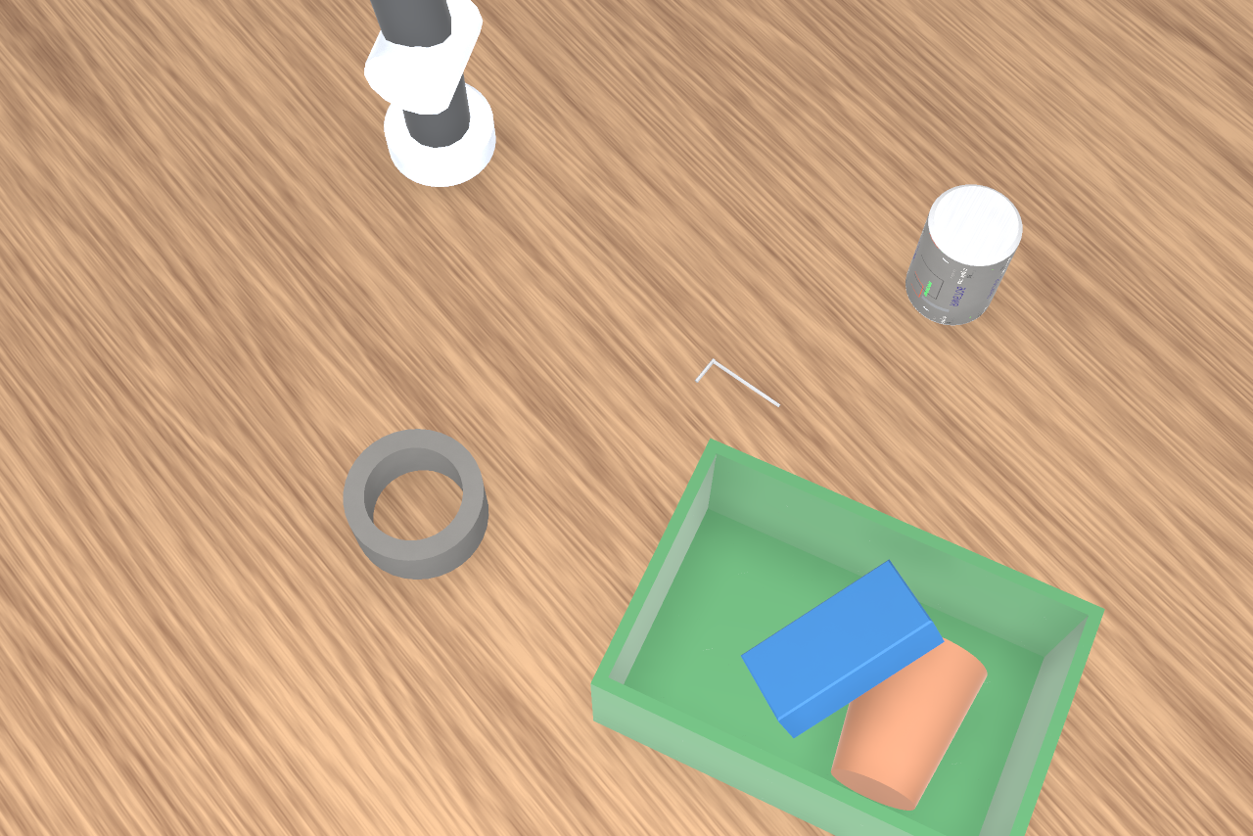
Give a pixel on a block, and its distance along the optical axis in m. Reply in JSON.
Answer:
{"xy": [841, 649], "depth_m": 1.030}

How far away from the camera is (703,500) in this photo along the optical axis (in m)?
1.126

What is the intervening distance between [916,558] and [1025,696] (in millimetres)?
149

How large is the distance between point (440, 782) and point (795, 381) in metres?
0.429

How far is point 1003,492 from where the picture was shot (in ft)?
3.916

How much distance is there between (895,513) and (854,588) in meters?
0.152

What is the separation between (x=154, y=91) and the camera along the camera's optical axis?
134.4 cm

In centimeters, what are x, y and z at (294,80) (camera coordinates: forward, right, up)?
(135.0, -30.2, 30.6)

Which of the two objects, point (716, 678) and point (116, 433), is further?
point (116, 433)

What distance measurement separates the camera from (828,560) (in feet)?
3.820

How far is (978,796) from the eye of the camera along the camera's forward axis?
1.096m

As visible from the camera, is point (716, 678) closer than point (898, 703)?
No

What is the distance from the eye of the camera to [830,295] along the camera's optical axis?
49.78 inches

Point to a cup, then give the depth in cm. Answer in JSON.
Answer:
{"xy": [906, 726], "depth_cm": 103.4}

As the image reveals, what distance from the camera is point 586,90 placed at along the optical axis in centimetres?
134.7

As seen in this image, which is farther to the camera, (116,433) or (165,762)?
(116,433)

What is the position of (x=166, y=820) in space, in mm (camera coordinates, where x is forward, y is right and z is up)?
(1089, -337, -295)

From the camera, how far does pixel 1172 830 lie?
42.89 inches

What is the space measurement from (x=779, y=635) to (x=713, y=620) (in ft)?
0.332
